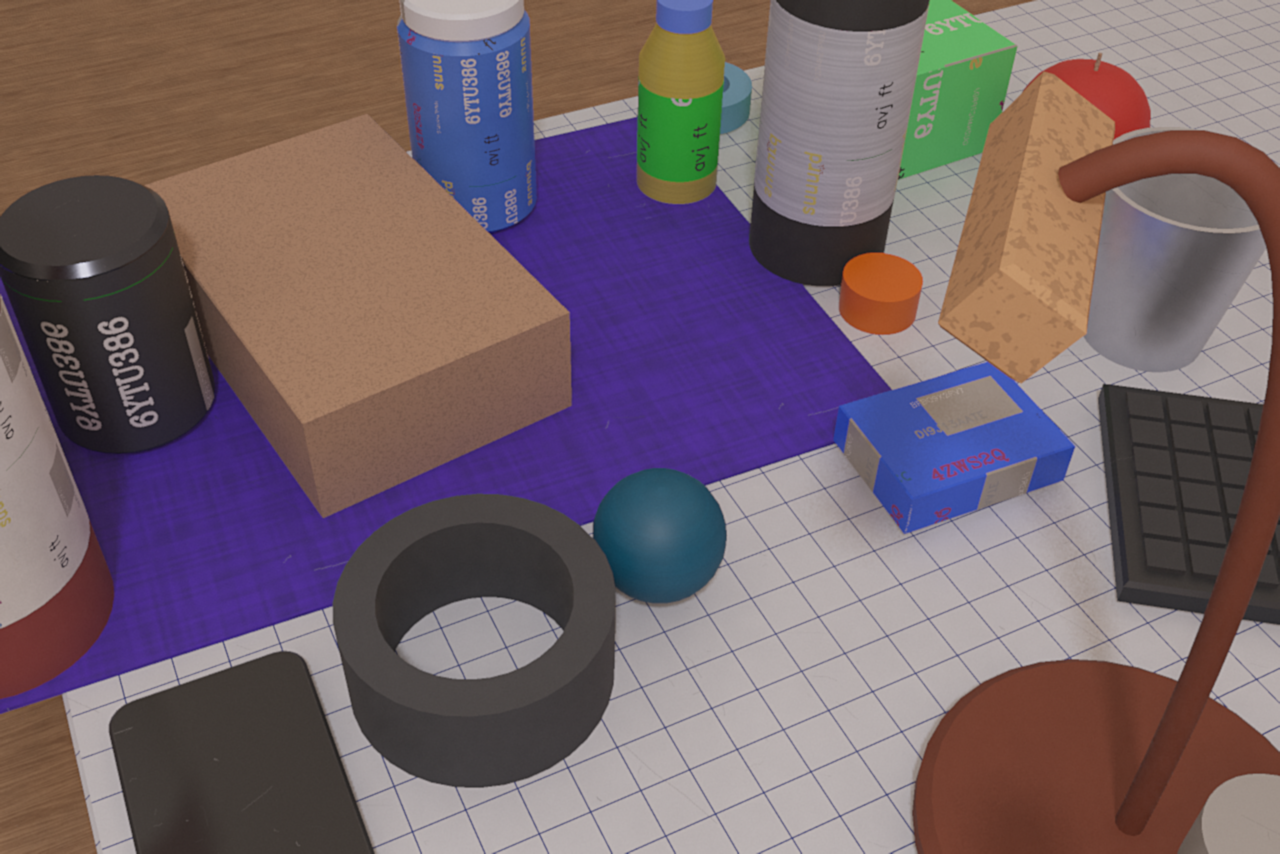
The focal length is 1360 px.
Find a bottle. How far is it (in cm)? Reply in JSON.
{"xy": [680, 104], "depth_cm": 74.1}
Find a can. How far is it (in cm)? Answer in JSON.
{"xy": [106, 312], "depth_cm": 57.4}
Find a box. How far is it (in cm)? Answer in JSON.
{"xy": [951, 445], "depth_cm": 61.4}
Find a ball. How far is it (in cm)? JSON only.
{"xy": [660, 535], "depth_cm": 54.1}
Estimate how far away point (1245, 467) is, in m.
0.621
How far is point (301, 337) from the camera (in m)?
0.604
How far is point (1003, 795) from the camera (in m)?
0.496
